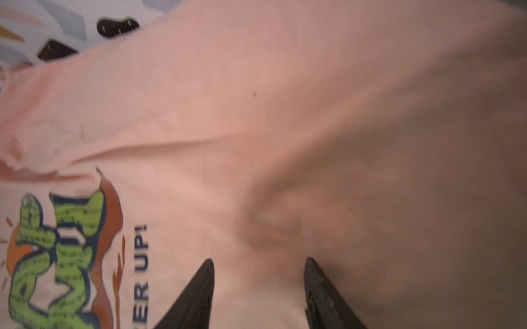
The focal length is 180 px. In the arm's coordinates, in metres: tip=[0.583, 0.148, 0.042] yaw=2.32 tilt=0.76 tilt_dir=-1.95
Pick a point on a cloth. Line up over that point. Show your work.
Cloth: at (260, 135)
Where the gripper would land: (266, 260)
Gap right in the image ≈ -0.003 m
Gap up in the image ≈ 0.071 m
Image right, in the arm's axes = (cos(yaw), sin(yaw)) = (cos(2.32), sin(2.32)) = (-0.681, 0.732)
Image up, in the arm's axes = (-sin(yaw), cos(yaw)) = (-0.732, -0.681)
Move = gap right × image right + gap up × image up = -0.003 × (-0.681, 0.732) + 0.071 × (-0.732, -0.681) = (-0.050, -0.051) m
Goal = tip + move = (0.583, 0.148) + (-0.050, -0.051) = (0.533, 0.097) m
Distance to move = √((-0.050)² + (-0.051)²) = 0.071 m
Lined up before moving (within 0.02 m)? 0.071 ≥ 0.02, so no
